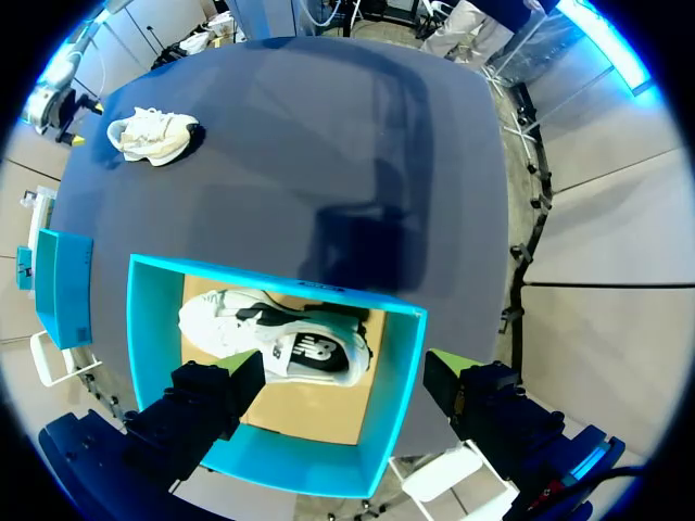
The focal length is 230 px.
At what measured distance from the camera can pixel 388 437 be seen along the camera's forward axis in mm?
214

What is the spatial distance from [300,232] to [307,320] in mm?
146

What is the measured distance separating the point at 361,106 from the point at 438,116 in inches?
6.46

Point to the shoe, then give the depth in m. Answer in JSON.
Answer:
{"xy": [277, 342], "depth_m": 0.242}

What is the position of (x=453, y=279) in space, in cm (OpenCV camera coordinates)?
(18.5, 2.3, 36.4)

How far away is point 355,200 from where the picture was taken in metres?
0.362

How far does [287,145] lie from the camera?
1.185 feet

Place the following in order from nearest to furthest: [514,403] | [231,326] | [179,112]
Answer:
[514,403]
[231,326]
[179,112]

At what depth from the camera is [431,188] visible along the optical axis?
37.0 cm

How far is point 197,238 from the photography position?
1.137ft

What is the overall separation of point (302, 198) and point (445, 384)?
0.336 meters

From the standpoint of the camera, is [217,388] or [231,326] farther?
[231,326]

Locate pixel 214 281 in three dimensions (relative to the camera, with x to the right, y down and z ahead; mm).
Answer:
(-220, 27, 340)

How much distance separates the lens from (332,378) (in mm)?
252

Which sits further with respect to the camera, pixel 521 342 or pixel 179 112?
pixel 521 342

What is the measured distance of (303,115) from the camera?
14.39 inches

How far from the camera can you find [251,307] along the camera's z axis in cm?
28.9

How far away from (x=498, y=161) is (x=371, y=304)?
442 millimetres
